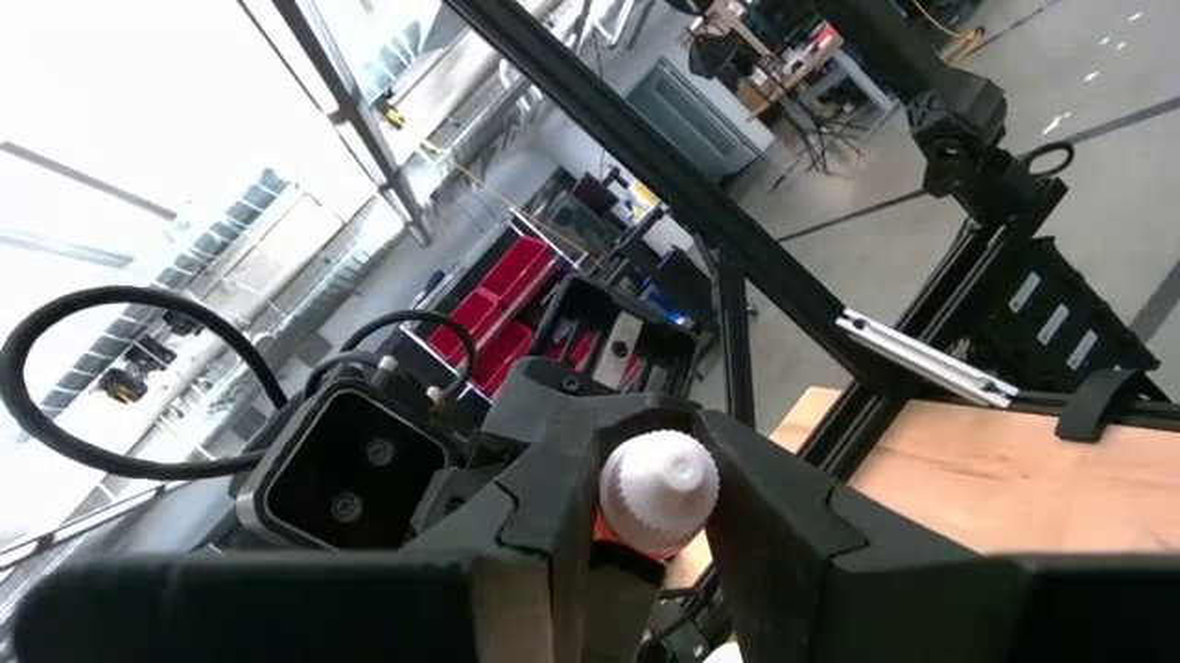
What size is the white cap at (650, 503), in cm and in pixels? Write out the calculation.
Physical span ≈ 1.9 cm
Edges: (629, 546), (685, 434)
Apparent span = √((685 - 629)² + (546 - 434)²) = 125 px
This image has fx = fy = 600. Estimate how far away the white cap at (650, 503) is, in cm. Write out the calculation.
Depth = focal length × physical span / apparent span = 600 × 1.9 / 125 = 9.1 cm
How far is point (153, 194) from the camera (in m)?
3.597
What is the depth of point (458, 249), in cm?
470.4
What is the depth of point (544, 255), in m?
4.716
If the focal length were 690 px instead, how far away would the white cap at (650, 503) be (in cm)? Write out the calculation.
Depth = focal length × physical span / apparent span = 690 × 1.9 / 125 = 10.5 cm
